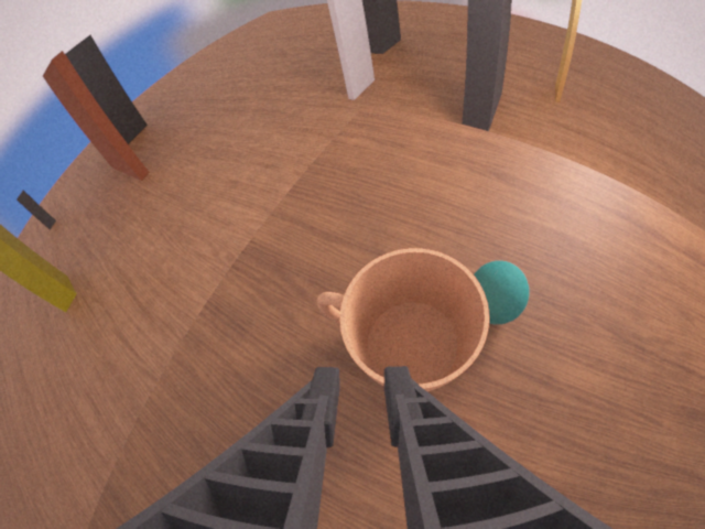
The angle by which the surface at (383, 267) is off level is 89 degrees.
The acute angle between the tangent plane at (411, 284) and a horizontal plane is 85 degrees.
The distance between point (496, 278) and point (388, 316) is 10.6 centimetres.
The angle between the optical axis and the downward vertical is 31 degrees.
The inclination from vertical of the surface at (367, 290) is 2 degrees.
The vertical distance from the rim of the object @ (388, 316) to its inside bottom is 8.2 centimetres.
